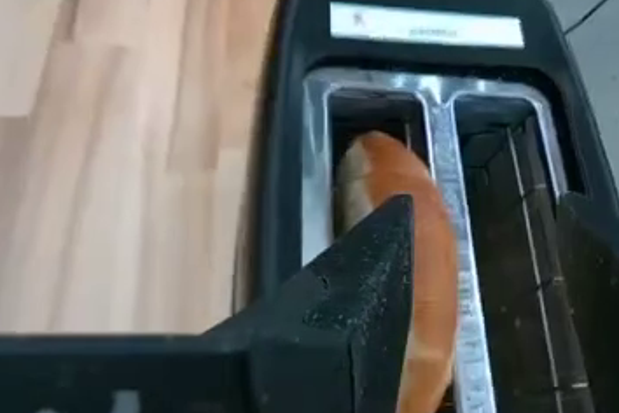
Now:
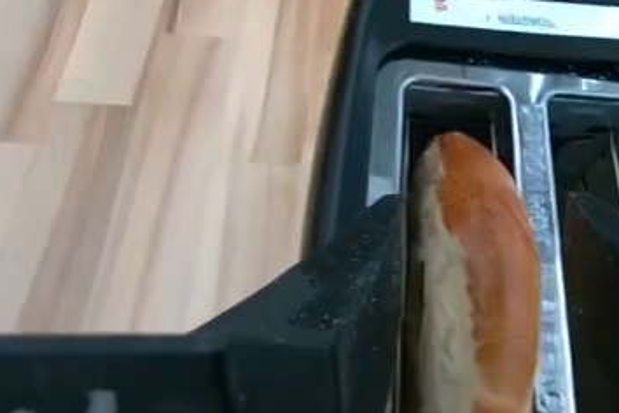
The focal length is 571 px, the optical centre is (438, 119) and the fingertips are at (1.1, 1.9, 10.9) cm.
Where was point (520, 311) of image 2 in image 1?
[441, 279]
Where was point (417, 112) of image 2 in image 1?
[339, 116]
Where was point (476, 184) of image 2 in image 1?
[398, 177]
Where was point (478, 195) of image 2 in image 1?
[400, 186]
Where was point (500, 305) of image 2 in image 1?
[424, 274]
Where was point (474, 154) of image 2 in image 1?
[396, 152]
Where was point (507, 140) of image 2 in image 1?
[421, 138]
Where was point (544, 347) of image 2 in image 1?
[463, 310]
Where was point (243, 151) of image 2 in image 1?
[157, 159]
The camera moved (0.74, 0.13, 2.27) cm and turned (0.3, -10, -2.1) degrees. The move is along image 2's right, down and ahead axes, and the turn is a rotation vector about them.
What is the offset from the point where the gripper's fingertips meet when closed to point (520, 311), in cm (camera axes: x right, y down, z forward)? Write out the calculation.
In image 1: (441, 279)
Lens distortion: small
With the camera's turn undone = (441, 279) rotated by (-0.3, 10, 2.1) degrees = (536, 287)
Disparity in y = 287 - 311 = -24 px
Pixels from centre = 287 - 119 = 168 px
Depth = (focal length × move down - pixels from centre × move ahead) / disparity = (571 × 0.13 - 168 × 2.27) / (-24) = (74.23 - 381.36) / (-24) = -307.13 / (-24) = 12.8 cm
Right of the camera = (x - centre x) × depth / focal length = (520 - 438) × 12.8 / 571 = 1.8 cm
Down from the camera = (y - centre y) × depth / focal length = (311 - 119) × 12.8 / 571 = 4.3 cm
Offset = (right, down, depth) - fingertips = (1.8, 4.3, 12.8) - (1.1, 1.9, 10.9) = (0.7, 2.4, 1.9) cm
Between the fingers? no
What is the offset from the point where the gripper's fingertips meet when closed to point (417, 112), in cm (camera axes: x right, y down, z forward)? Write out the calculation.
In image 1: (339, 116)
Lens distortion: small
With the camera's turn undone = (339, 116) rotated by (-0.3, 10, 2.1) degrees = (440, 117)
Disparity in x = 440 - 417 = 23 px
Pixels from centre = 440 - 438 = 2 px
Depth = (focal length × move right - pixels from centre × move ahead) / disparity = (571 × 0.74 - 2 × 2.27) / 23 = (422.54 - 4.54) / 23 = 418 / 23 = 18.2 cm
Right of the camera = (x - centre x) × depth / focal length = (417 - 438) × 18.2 / 571 = -0.7 cm
Down from the camera = (y - centre y) × depth / focal length = (112 - 119) × 18.2 / 571 = -0.2 cm
Offset = (right, down, depth) - fingertips = (-0.7, -0.2, 18.2) - (1.1, 1.9, 10.9) = (-1.8, -2.1, 7.3) cm
Between the fingers? no
